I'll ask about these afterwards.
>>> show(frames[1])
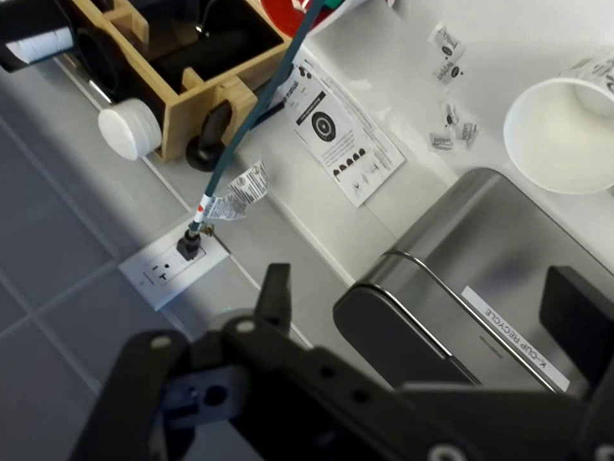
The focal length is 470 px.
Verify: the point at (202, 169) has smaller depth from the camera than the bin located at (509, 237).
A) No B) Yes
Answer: A
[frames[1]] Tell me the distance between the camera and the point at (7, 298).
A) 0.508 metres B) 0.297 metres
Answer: A
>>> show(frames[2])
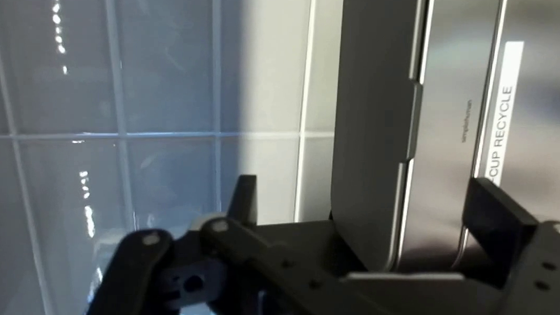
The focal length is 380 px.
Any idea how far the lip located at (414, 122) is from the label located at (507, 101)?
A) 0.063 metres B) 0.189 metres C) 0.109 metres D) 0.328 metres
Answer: A
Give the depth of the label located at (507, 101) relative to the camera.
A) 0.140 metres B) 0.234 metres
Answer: B
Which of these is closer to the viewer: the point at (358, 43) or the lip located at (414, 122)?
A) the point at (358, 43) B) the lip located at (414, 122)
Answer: B
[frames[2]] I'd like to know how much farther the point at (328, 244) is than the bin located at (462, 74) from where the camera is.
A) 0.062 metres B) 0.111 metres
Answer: B
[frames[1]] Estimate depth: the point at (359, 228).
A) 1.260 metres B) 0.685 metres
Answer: B
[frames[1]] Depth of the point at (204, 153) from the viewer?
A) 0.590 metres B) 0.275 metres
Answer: A
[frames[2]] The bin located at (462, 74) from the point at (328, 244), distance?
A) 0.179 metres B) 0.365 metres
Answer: A
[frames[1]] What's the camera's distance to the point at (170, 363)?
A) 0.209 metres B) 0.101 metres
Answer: B
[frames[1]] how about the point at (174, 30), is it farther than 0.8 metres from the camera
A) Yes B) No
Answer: B
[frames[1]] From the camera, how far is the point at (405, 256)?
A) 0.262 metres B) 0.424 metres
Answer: B
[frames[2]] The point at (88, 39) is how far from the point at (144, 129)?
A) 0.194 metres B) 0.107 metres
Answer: B
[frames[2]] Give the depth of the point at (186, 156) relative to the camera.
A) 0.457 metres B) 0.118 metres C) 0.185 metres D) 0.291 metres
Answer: A
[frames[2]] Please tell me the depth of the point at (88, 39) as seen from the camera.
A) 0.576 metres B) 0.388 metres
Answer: B
